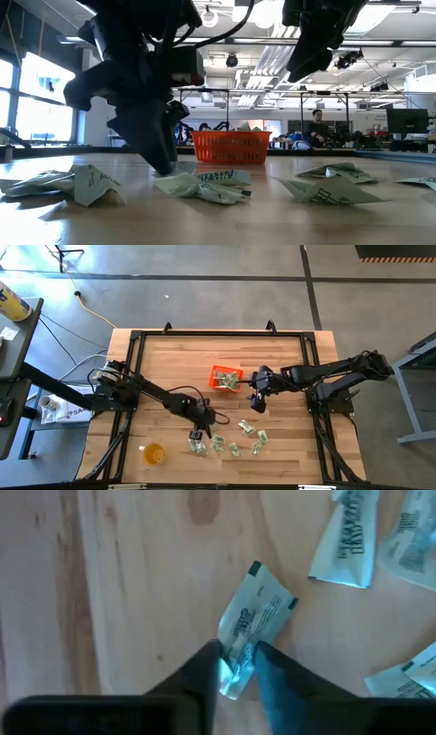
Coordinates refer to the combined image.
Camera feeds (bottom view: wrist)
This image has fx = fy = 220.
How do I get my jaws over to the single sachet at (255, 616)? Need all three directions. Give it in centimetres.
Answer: 0.7 centimeters to the right, 2.0 centimeters up, 0.0 centimeters forward.
